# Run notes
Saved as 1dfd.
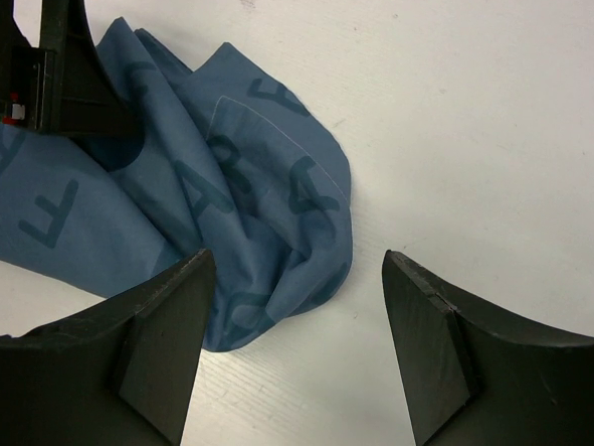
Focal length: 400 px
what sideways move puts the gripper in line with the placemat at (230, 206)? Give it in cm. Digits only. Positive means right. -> -4.6
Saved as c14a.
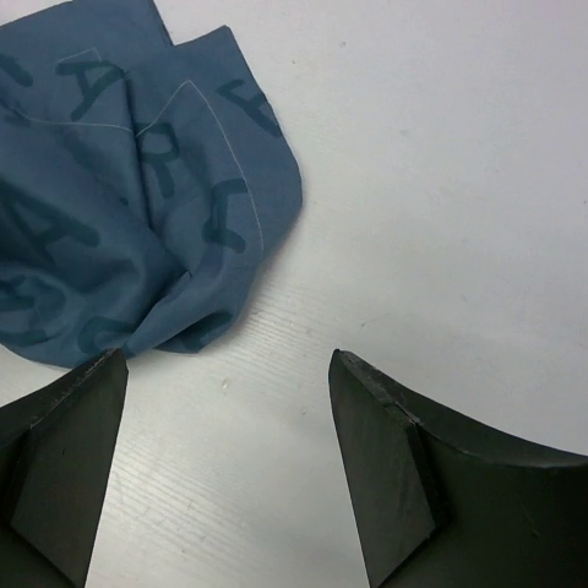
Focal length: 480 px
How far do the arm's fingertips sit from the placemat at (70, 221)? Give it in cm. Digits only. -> 16.3
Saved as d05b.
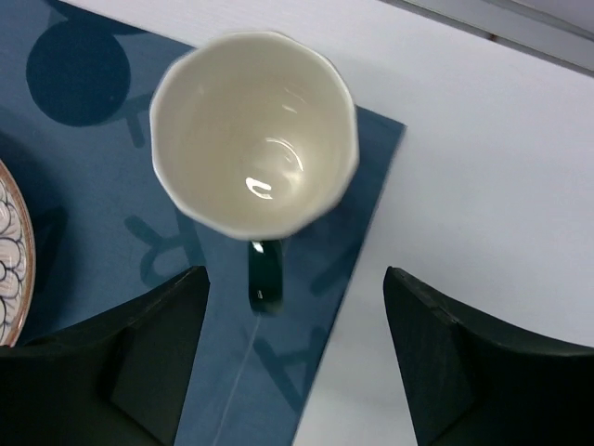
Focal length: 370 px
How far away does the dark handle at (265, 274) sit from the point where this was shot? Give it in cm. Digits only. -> 15.5
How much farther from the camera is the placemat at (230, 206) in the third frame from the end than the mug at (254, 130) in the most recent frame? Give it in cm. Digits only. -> 11.3
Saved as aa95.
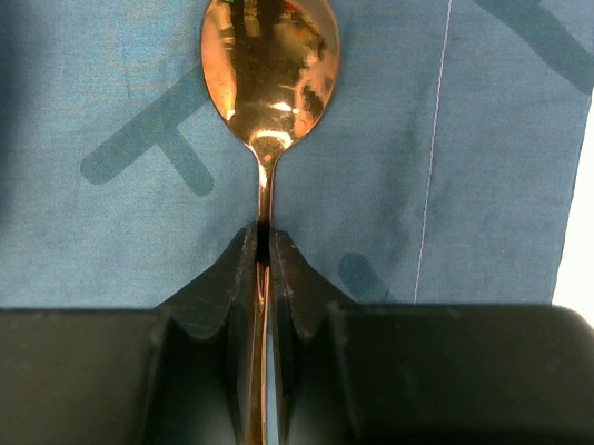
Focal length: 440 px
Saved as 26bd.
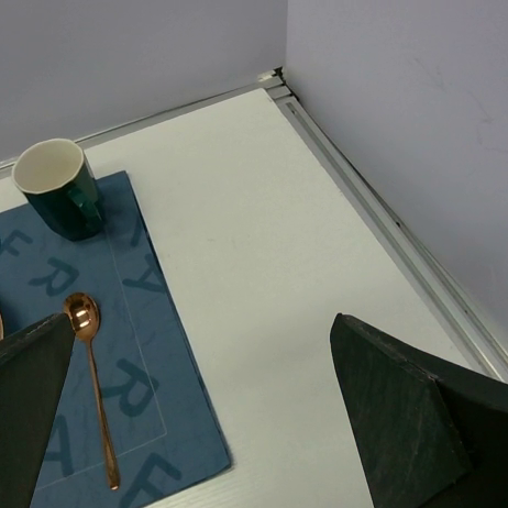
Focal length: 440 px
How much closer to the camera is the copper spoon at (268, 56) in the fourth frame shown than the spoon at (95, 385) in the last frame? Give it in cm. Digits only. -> 32.5
